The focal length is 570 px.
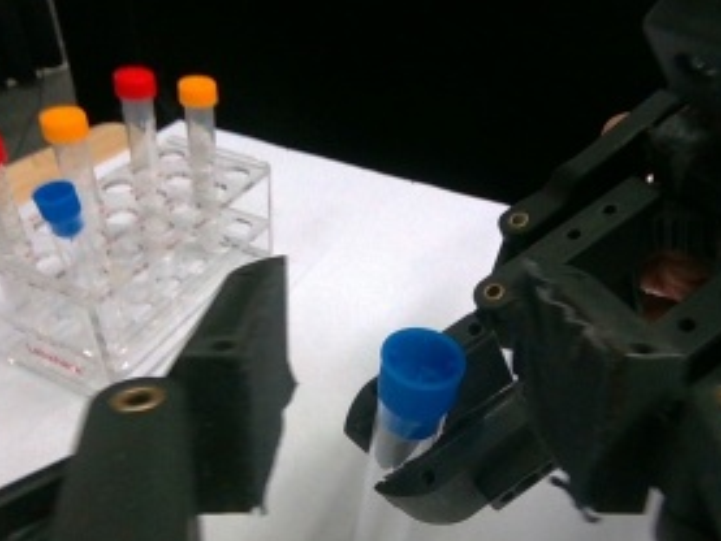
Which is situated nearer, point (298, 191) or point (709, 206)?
point (709, 206)

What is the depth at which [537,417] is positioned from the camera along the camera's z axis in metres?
0.09

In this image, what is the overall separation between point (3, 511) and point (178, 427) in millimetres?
22

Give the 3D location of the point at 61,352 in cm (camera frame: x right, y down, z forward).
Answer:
(-15.2, 4.2, 28.2)

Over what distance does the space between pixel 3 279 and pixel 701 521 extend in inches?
11.58

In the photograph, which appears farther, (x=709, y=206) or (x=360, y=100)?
(x=360, y=100)

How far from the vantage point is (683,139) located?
5.33 inches

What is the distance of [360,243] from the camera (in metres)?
0.42

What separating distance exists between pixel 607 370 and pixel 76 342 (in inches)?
11.39

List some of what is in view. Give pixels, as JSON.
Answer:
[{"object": "clear plastic rack", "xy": [123, 290]}]

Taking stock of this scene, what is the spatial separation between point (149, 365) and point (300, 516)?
0.12 meters

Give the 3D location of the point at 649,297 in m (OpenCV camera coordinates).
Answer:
(0.090, 0.009, 0.176)

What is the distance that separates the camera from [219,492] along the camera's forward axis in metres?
0.08

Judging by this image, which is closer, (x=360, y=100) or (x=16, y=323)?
(x=16, y=323)

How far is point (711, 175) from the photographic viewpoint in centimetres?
12.5

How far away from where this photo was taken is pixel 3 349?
0.31 meters

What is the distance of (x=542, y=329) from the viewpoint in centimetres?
8.4

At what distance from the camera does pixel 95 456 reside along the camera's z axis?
59mm
